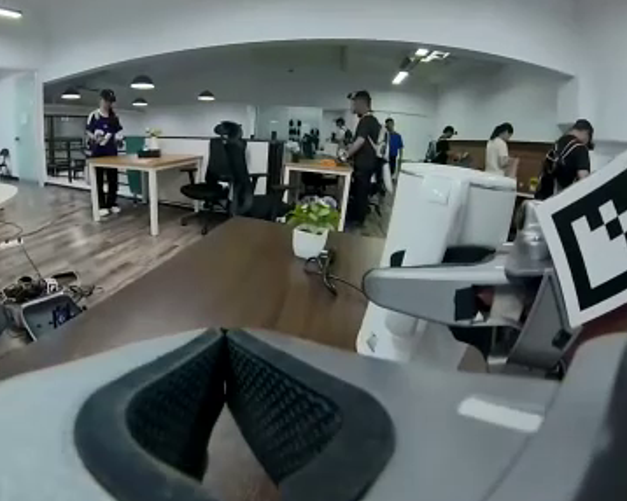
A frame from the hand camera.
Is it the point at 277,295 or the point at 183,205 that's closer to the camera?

point at 277,295

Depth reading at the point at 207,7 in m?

2.23

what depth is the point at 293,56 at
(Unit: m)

4.28

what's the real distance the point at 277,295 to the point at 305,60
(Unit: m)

5.31

